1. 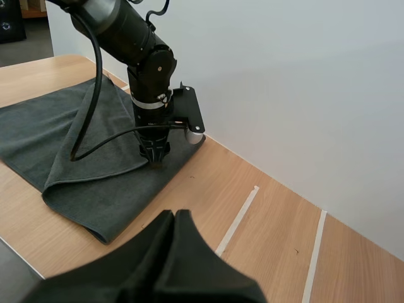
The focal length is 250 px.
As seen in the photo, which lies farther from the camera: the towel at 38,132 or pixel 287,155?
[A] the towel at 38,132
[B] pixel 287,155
B
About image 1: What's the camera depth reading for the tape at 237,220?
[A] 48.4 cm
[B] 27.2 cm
A
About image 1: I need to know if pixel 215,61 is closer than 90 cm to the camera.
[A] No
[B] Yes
B
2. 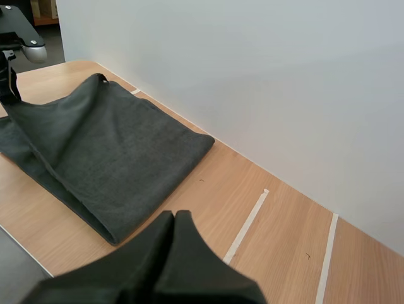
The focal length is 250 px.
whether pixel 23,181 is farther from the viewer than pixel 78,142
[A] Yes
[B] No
B
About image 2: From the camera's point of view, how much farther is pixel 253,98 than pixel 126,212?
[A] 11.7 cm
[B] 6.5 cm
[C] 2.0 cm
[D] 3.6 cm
A
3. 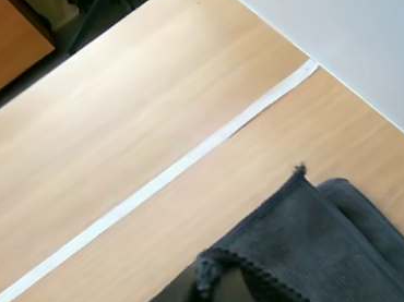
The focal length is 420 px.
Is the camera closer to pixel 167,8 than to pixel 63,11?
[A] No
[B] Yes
B
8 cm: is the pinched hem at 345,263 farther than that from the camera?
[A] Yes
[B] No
A
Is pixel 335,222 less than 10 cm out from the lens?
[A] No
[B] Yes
A
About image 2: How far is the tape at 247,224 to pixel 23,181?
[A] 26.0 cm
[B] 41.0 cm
B
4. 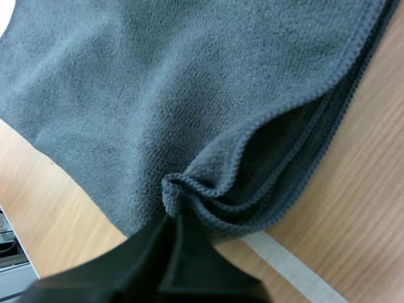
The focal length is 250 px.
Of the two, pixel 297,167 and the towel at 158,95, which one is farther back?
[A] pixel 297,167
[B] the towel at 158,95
B
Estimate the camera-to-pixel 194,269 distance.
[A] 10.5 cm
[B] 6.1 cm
B
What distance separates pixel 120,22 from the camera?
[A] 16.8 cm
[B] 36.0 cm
A
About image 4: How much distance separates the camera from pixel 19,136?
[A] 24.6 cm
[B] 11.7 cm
A
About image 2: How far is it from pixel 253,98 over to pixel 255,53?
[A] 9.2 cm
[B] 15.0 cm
A
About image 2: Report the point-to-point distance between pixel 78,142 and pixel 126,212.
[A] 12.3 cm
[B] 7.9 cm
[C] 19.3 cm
C
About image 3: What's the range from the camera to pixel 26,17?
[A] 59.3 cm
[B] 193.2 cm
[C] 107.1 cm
B
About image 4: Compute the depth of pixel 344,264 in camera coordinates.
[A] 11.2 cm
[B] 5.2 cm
A
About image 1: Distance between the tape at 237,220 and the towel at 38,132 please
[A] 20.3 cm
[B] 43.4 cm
B
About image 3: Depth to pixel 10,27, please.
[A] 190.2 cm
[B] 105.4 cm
A
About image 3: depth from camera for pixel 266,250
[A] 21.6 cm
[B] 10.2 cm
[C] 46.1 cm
A
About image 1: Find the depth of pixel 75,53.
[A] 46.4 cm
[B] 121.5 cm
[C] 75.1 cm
C
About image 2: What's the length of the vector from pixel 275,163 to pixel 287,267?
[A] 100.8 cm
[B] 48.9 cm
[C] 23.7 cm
C
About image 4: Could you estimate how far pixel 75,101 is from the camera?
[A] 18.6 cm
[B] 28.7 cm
A
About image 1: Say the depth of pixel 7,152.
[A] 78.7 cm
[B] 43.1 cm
B
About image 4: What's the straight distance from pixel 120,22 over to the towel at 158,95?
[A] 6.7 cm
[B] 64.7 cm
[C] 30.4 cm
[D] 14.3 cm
A
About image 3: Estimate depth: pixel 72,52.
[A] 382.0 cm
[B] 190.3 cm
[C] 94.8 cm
B
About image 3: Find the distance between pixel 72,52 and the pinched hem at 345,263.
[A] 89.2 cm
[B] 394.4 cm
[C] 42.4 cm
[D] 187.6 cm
D
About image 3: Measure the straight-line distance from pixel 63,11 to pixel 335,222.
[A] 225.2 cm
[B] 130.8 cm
A
